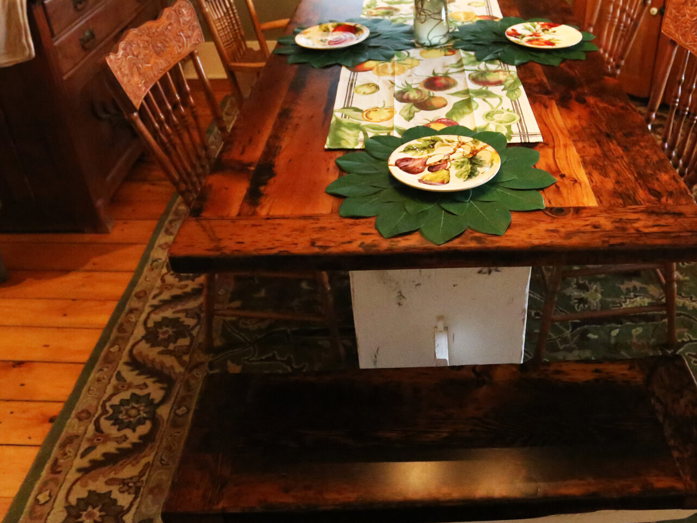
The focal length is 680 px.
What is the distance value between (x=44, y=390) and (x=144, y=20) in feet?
5.75

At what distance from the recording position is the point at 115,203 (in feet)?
9.17

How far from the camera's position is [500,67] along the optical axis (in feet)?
5.44

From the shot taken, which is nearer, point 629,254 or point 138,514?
point 629,254

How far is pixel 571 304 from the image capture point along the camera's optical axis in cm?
206

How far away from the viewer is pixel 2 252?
8.49 feet

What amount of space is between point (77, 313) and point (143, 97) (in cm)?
94

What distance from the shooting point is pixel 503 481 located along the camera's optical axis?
43.8 inches

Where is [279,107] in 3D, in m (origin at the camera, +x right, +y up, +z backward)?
(-0.15, 0.35, -1.55)

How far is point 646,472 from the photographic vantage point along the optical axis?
1095mm

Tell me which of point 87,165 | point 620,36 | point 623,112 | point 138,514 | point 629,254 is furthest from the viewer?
point 87,165

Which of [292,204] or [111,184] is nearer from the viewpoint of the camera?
[292,204]

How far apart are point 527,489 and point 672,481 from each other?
0.77 feet

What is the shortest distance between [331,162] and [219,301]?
1038mm

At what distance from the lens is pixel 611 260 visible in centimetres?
107

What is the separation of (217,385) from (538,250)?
25.6 inches

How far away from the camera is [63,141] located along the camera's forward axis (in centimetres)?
240

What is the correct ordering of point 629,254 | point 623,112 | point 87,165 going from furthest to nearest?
point 87,165, point 623,112, point 629,254

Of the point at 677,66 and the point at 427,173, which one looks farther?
the point at 677,66

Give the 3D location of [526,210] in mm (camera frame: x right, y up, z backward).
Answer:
(309, 89, -1137)

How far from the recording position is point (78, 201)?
255 cm

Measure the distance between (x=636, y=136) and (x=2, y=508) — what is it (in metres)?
1.67

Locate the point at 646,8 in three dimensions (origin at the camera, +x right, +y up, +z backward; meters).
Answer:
(0.91, 0.77, -1.94)
